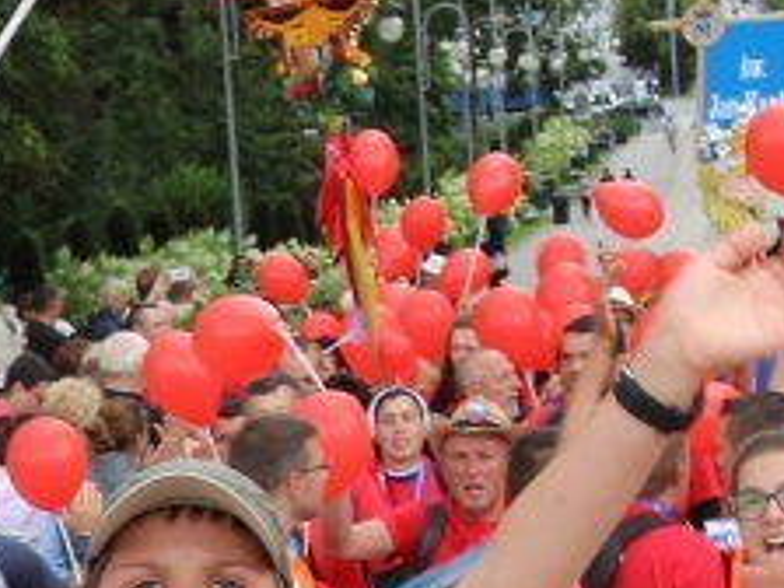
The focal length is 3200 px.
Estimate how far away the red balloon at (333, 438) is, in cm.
940.6
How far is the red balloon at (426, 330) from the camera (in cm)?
1516.0
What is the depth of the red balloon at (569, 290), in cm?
1491.4
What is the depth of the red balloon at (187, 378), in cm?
1130.5
